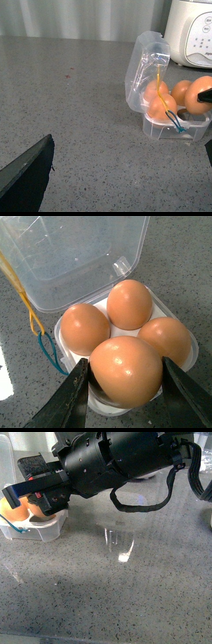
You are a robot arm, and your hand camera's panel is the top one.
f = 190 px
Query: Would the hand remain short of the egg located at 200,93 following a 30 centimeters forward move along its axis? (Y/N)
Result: N
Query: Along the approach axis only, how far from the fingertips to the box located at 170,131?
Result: 13 centimeters
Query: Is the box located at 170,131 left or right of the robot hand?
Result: right
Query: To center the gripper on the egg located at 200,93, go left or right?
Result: right
